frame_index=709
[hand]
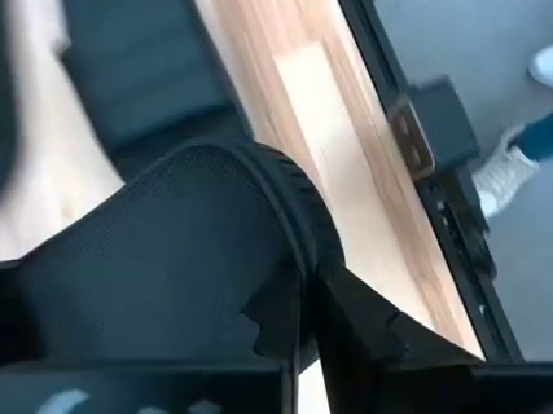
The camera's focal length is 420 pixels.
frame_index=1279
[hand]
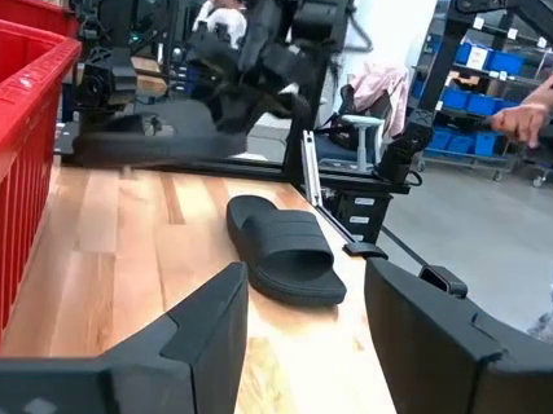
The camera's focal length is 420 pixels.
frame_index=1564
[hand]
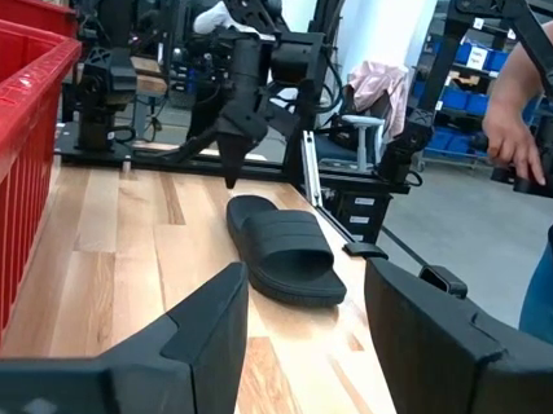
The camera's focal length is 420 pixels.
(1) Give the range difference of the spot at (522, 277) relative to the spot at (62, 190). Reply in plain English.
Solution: From the camera, the spot at (522, 277) is more distant than the spot at (62, 190) by 91.7 inches.
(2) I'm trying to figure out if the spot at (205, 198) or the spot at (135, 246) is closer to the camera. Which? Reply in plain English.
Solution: Between the spot at (205, 198) and the spot at (135, 246), the one more in the foreground is the spot at (135, 246).
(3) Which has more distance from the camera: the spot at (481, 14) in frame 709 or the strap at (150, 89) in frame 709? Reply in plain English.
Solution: Of the strap at (150, 89) in frame 709 and the spot at (481, 14) in frame 709, the more remote from the camera is the spot at (481, 14) in frame 709.
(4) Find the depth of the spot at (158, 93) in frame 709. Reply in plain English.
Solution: Along the camera's viewing axis, the spot at (158, 93) in frame 709 is 9.6 inches out.
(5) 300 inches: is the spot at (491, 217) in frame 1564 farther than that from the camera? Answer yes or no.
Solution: no
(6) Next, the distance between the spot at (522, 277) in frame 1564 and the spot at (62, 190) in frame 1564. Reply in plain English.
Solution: Going straight from the spot at (522, 277) in frame 1564 to the spot at (62, 190) in frame 1564 covers 123.1 inches.
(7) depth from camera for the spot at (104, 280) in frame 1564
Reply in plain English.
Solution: Measured from the camera, the spot at (104, 280) in frame 1564 is 16.3 inches away.
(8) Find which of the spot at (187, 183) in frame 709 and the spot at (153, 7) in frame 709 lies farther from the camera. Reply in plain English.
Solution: Comparing the spot at (187, 183) in frame 709 with the spot at (153, 7) in frame 709, the object at greater depth is the spot at (153, 7) in frame 709.
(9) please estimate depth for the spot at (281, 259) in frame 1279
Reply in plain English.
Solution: From where the picture was taken, the spot at (281, 259) in frame 1279 is about 18.0 inches away.
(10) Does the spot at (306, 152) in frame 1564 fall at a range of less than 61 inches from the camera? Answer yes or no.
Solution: yes
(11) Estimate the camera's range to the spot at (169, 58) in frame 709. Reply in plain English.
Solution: The range from the camera to the spot at (169, 58) in frame 709 is 9.5 inches.
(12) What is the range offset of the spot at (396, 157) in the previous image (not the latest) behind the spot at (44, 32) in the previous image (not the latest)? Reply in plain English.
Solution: The camera's distance to the spot at (396, 157) in the previous image (not the latest) is greater than its distance to the spot at (44, 32) in the previous image (not the latest) by 16.5 inches.
